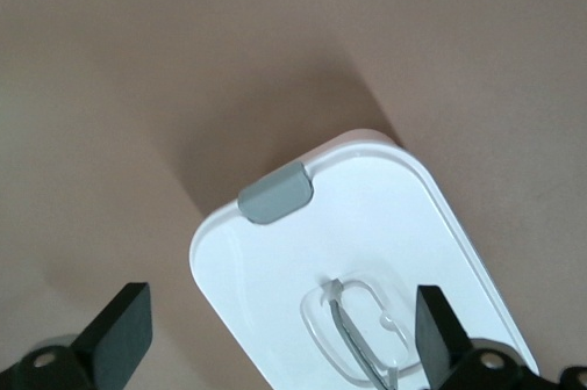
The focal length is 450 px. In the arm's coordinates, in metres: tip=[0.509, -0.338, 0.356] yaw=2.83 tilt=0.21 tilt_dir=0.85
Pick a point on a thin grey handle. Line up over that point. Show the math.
Thin grey handle: at (386, 388)
Spot straight below the gripper: (328, 104)
Error right in the image ≈ 0.056 m
Error up in the image ≈ -0.213 m
Image right, in the arm's axes = (cos(yaw), sin(yaw)) = (cos(2.83), sin(2.83)) = (-0.952, 0.307)
Image up, in the arm's axes = (-sin(yaw), cos(yaw)) = (-0.307, -0.952)
Move = error right * image right + error up * image up = 0.056 * (-0.952, 0.307) + (-0.213) * (-0.307, -0.952) = (0.012, 0.220) m
New position = tip + move = (0.509, -0.338) + (0.012, 0.220) = (0.521, -0.118) m
Length of the move = sqrt(0.012^2 + 0.220^2) = 0.220 m
Lined up before moving (within 0.02 m)? 0.220 >= 0.02, so no
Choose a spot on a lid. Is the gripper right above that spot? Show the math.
Lid: at (312, 266)
Spot straight below the gripper: (328, 104)
Error right in the image ≈ -0.009 m
Error up in the image ≈ -0.113 m
Image right, in the arm's axes = (cos(yaw), sin(yaw)) = (cos(2.83), sin(2.83)) = (-0.952, 0.307)
Image up, in the arm's axes = (-sin(yaw), cos(yaw)) = (-0.307, -0.952)
Move = error right * image right + error up * image up = -0.009 * (-0.952, 0.307) + (-0.113) * (-0.307, -0.952) = (0.043, 0.105) m
New position = tip + move = (0.509, -0.338) + (0.043, 0.105) = (0.552, -0.233) m
Length of the move = sqrt(0.043^2 + 0.105^2) = 0.113 m
Lined up (within 0.02 m)? 0.113 >= 0.02, so no
